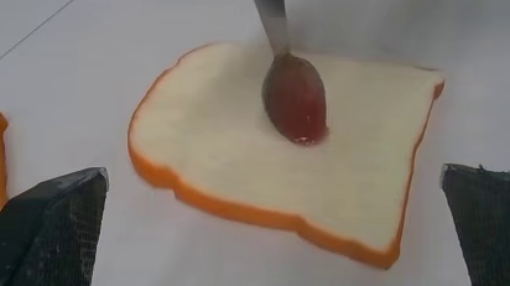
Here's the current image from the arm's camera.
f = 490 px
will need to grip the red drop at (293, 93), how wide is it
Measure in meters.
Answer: 0.030 meters.
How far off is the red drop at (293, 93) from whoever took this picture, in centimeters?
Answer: 22.5 centimeters.
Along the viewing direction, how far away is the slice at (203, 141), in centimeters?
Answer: 24.4 centimeters.
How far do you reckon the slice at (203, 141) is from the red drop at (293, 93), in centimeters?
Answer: 5.1 centimeters.
